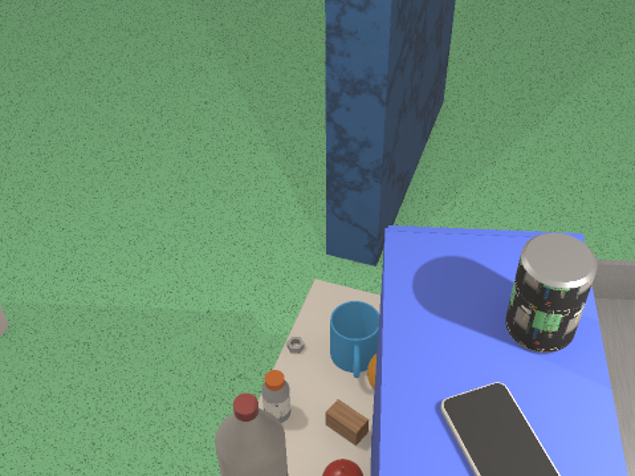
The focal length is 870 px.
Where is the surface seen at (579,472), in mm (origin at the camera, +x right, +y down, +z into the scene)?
(246, 220, 799)

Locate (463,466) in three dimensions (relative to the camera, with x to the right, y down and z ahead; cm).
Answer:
(13.7, 21.5, 80.6)

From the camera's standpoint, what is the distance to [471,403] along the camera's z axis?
33.25 inches

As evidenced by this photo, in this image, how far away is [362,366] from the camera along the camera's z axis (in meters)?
1.43

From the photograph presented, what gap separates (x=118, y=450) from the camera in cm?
209.9

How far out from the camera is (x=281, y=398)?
52.14 inches

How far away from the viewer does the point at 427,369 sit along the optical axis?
0.88m

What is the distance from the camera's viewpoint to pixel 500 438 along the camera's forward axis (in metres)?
0.82

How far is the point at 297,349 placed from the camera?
57.33 inches

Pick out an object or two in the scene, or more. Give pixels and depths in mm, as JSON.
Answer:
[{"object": "phone", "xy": [507, 458], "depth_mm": 802}, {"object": "can", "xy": [550, 292], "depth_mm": 827}, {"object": "bottle", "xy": [276, 395], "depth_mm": 1320}]

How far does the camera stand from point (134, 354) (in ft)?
7.54
